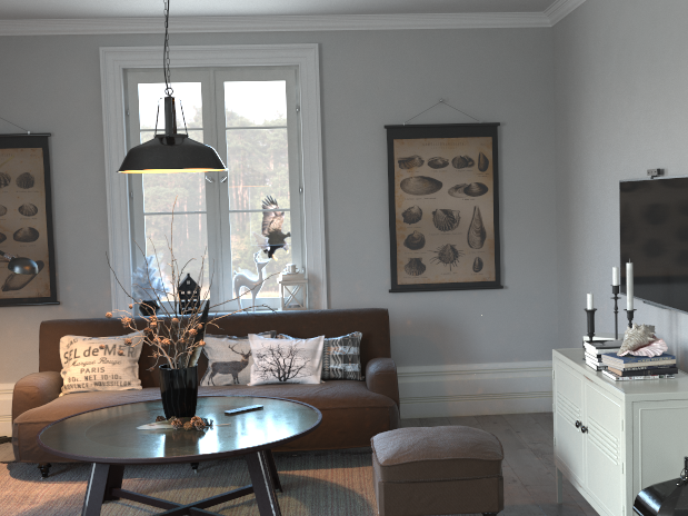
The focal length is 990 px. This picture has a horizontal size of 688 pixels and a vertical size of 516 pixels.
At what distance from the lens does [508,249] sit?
6.76 m

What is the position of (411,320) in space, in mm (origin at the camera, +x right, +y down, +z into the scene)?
(468, 433, 6771)

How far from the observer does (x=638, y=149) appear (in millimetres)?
4940

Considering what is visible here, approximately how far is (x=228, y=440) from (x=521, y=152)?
11.0 ft

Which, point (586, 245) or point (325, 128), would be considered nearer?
point (586, 245)

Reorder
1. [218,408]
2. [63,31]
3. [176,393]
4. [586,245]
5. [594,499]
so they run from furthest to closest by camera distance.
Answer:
[63,31] > [586,245] > [218,408] > [176,393] > [594,499]

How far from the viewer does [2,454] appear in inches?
245

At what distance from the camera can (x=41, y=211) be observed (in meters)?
6.63

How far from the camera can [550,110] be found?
672 cm

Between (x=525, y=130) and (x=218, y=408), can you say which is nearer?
(x=218, y=408)

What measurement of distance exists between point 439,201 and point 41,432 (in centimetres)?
315

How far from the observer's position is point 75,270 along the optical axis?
670 centimetres

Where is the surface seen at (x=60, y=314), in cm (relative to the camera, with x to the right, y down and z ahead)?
(-189, 38, 672)

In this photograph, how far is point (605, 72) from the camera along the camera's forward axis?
548 centimetres

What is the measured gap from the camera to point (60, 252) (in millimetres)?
6692

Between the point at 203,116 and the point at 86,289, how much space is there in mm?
1405

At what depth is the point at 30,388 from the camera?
5.60m

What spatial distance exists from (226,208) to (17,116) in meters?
1.48

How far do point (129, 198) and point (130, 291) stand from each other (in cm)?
63

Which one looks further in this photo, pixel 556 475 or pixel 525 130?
pixel 525 130

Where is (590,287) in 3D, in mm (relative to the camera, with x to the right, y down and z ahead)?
(1500, 179, 5919)

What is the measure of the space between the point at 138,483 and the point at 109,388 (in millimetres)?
706

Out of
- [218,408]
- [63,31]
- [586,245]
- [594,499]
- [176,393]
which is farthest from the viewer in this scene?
[63,31]
